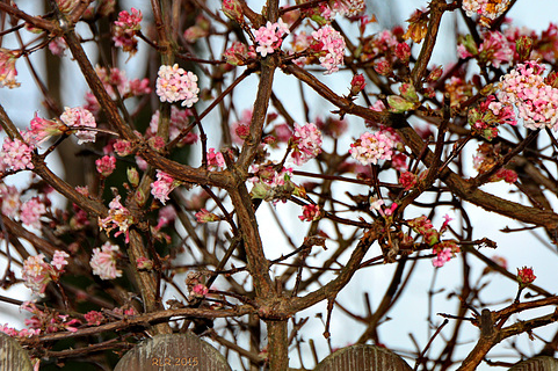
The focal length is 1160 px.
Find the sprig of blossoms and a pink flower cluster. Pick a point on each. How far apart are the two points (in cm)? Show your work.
Sprig of blossoms: at (372, 147), depth ≈ 96.5 cm
Pink flower cluster: at (534, 97), depth ≈ 88.6 cm
Gap in the image plane ≈ 13.0 cm
Depth gap = 96.5 - 88.6 = 7.9 cm
Distance = √(gap in the image plane² + depth gap²) = √(13.0² + 7.9²) = 15.2 cm
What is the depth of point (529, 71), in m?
0.90
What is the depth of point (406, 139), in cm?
101.3
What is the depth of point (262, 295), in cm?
93.5
